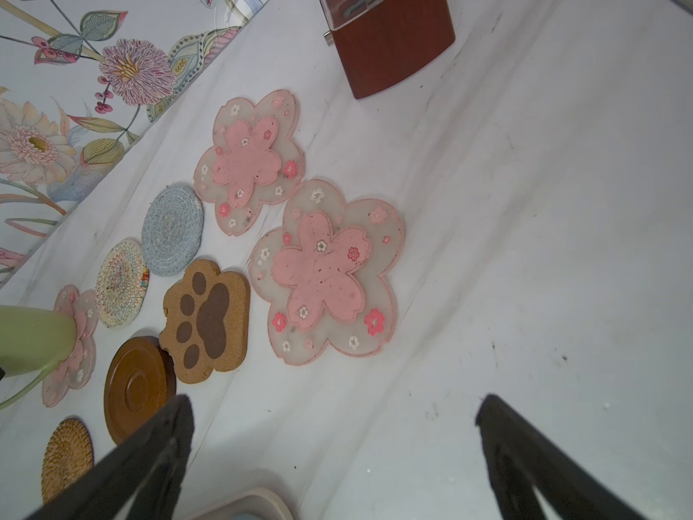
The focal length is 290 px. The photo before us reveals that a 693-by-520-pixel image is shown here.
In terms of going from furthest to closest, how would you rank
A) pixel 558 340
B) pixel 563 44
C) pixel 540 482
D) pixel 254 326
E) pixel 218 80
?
pixel 218 80 > pixel 254 326 > pixel 563 44 > pixel 558 340 > pixel 540 482

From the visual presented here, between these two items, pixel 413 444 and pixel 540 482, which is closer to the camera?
pixel 540 482

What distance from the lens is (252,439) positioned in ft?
0.850

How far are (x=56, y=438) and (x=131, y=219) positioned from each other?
0.278m

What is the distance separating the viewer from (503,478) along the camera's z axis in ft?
0.289

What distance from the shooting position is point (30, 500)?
0.374m

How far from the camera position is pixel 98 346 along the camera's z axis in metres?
0.368

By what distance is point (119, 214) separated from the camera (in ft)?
1.299

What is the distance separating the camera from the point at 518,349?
0.634 ft

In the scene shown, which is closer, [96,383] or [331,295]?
[331,295]

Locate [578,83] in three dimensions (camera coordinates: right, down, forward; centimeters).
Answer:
(15.6, -11.2, 20.0)

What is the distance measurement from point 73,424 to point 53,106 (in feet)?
1.290

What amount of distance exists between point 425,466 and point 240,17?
1.675 ft

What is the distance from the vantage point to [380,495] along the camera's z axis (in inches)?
8.36

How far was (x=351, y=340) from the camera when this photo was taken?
0.760 ft

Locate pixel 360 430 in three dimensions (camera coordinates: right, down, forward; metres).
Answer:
(0.009, 0.118, 0.224)

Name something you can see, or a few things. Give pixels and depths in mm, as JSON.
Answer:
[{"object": "pink flower coaster", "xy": [80, 355], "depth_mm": 375}]

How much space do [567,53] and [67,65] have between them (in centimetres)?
53.5
